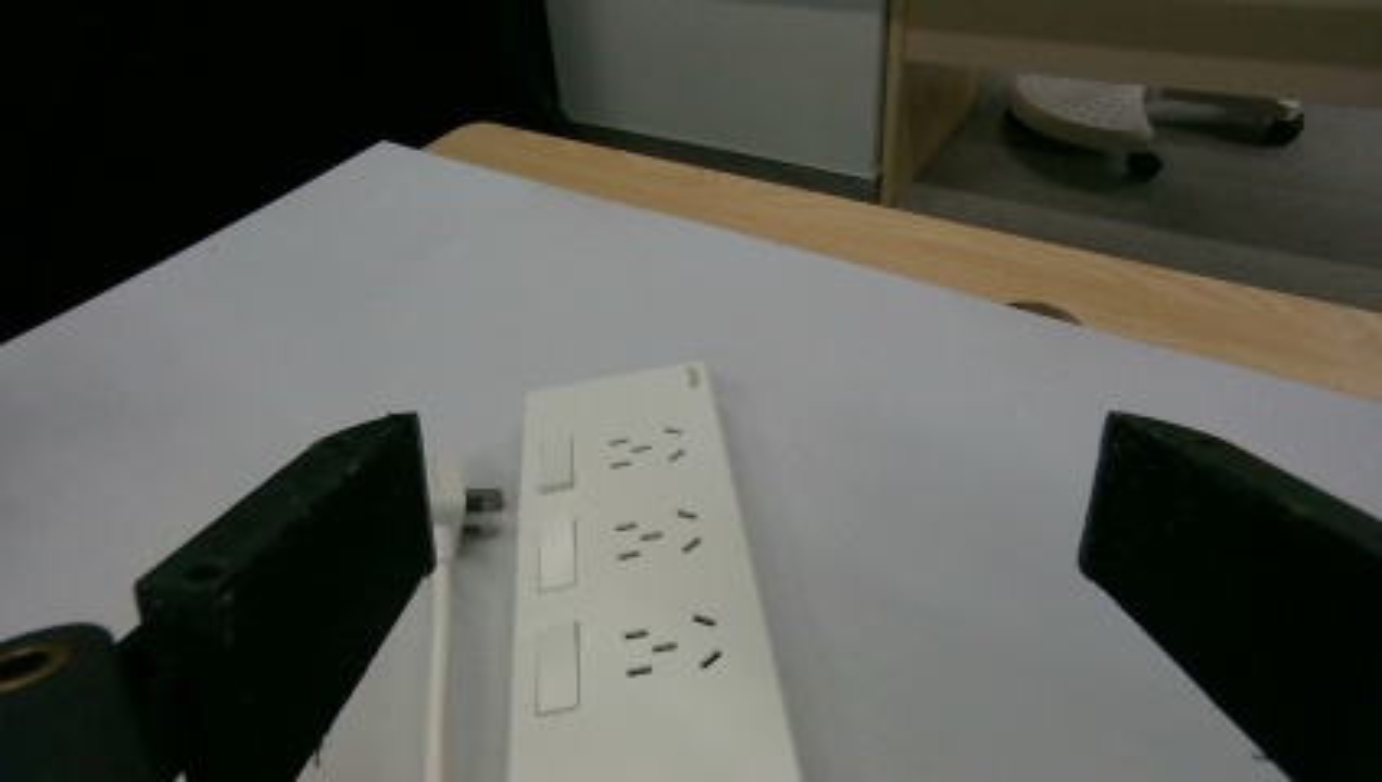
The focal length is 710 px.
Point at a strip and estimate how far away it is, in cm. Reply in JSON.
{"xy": [643, 571], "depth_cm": 25.1}
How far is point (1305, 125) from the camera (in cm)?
159.7
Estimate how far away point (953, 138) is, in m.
1.749
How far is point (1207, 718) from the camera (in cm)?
21.7
